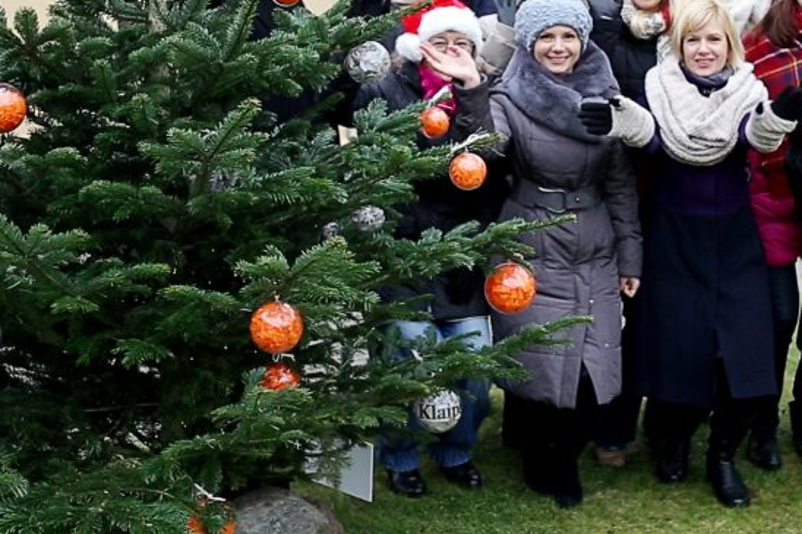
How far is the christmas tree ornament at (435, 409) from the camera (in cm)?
386.9
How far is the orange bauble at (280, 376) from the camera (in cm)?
311.5
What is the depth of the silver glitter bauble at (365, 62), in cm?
369.5
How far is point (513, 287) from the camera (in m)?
3.52
